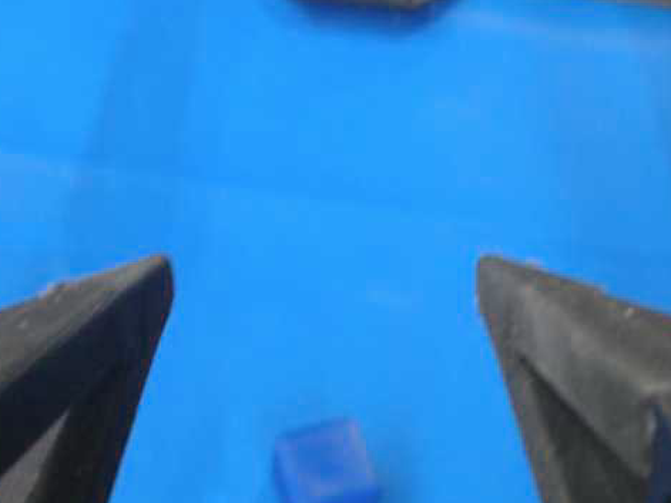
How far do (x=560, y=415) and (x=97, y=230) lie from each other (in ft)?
1.419

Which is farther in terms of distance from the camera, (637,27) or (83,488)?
(637,27)

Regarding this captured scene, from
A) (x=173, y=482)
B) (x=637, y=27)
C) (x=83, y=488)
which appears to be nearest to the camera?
(x=83, y=488)

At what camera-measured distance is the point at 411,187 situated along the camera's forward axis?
58.2cm

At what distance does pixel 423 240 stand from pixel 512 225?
0.059 metres

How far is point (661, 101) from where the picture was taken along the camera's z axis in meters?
0.658

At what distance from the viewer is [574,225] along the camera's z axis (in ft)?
1.900

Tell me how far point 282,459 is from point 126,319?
29.1cm

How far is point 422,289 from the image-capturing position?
1.749 feet

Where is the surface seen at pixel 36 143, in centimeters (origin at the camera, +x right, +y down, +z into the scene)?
(-18.1, -6.6, 56.1)

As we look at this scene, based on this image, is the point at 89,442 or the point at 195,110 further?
the point at 195,110

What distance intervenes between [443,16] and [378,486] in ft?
1.320

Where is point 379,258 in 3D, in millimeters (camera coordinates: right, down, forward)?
(26, 4, 543)

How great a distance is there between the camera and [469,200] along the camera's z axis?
22.89 inches

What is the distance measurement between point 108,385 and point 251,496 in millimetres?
323

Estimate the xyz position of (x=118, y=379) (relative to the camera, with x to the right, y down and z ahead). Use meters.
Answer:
(-0.031, 0.018, 0.132)

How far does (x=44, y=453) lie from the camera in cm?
12.2

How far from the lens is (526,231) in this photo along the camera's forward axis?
571 millimetres

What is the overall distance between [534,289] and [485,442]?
363 mm

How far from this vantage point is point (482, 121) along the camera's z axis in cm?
62.7

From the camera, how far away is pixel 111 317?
4.79 inches

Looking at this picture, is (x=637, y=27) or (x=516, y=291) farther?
(x=637, y=27)

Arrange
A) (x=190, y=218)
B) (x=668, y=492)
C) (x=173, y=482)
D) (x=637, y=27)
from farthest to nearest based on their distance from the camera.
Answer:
(x=637, y=27) > (x=190, y=218) > (x=173, y=482) > (x=668, y=492)
